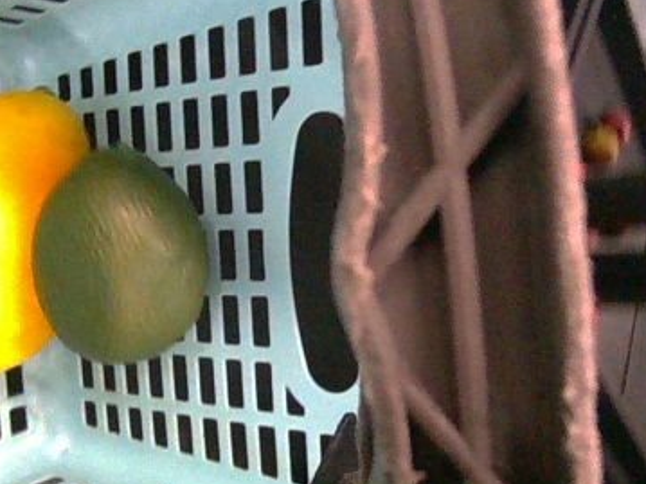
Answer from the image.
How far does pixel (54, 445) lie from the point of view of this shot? 0.343 metres
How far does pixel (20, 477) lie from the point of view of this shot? 0.328 metres
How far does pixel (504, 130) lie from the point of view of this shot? 0.069 metres
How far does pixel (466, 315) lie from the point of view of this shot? 0.068 metres
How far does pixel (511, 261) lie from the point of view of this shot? 0.069 metres
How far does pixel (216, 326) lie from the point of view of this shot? 0.294 metres
